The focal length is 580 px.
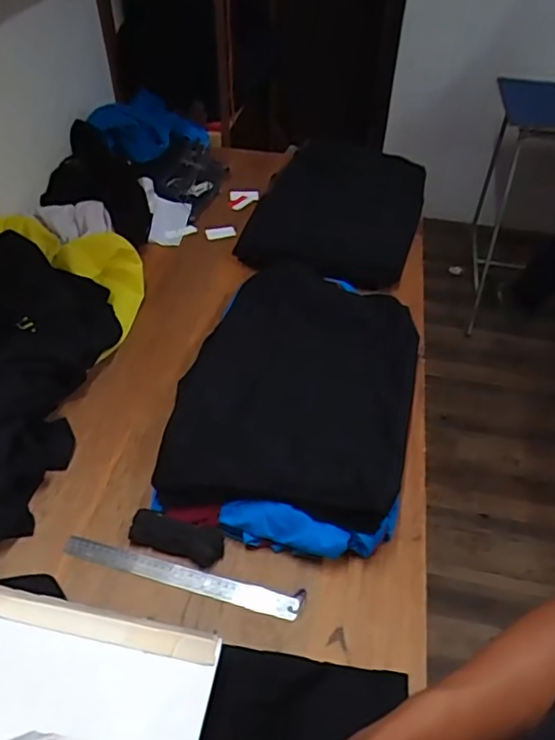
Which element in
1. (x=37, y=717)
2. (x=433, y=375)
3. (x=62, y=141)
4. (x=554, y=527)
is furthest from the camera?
(x=433, y=375)

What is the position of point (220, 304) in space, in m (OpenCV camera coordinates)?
(-0.115, -0.133, 1.167)

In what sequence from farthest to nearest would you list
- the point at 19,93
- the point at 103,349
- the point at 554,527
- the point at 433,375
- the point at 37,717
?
the point at 433,375 > the point at 554,527 > the point at 19,93 > the point at 103,349 > the point at 37,717

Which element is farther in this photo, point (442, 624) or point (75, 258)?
point (442, 624)

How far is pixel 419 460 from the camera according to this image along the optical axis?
35.93 inches

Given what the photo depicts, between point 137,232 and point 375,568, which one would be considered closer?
point 375,568

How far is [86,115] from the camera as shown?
1415mm

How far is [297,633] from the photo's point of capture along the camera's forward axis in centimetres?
72.2

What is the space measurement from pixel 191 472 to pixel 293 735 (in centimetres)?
33.9

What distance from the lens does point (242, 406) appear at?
89.1cm

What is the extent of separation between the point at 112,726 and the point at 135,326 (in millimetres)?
727

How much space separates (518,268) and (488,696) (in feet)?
7.693

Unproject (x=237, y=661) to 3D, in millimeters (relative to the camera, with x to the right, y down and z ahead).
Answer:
(-43, 315, 622)

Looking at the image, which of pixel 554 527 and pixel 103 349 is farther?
pixel 554 527

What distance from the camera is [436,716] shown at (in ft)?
1.235

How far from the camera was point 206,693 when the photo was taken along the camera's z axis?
0.521m

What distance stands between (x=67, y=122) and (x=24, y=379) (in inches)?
33.13

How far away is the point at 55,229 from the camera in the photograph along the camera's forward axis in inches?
47.58

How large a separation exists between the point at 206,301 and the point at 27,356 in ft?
1.317

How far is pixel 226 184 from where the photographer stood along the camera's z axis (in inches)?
56.33

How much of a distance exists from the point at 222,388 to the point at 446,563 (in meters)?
1.061

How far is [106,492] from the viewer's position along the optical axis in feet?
2.808

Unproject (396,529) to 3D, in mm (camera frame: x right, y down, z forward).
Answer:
(171, 230, 831)
